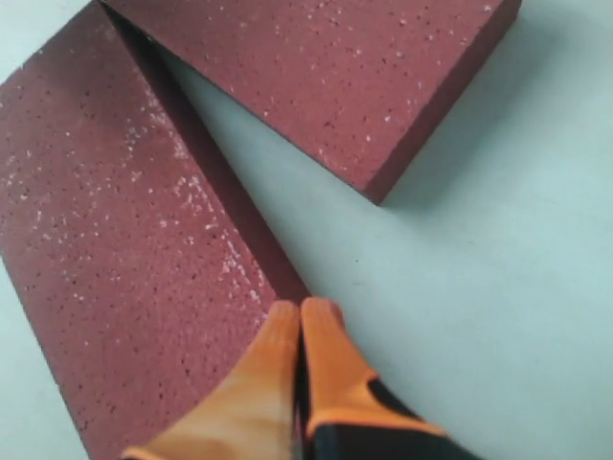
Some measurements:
point x=261, y=412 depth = 0.070 metres
point x=146, y=287 depth from viewpoint = 0.228 metres
depth to point x=318, y=273 = 0.253 metres
line length point x=109, y=195 to point x=318, y=273 = 0.115 metres
straight-line distance point x=261, y=412 to point x=369, y=283 = 0.180 metres
depth of point x=72, y=346 = 0.236 metres
